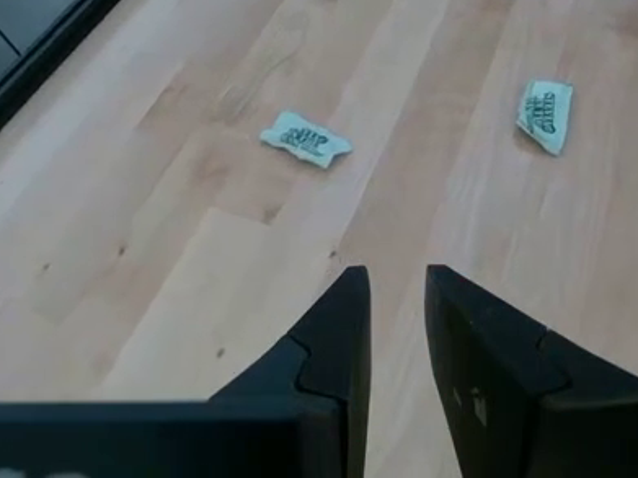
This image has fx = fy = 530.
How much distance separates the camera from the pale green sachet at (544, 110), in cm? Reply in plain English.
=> The camera is separated from the pale green sachet at (544, 110) by 34.7 centimeters.
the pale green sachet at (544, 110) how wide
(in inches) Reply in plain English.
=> To fit around the pale green sachet at (544, 110), the fingers should spread 1.2 inches.
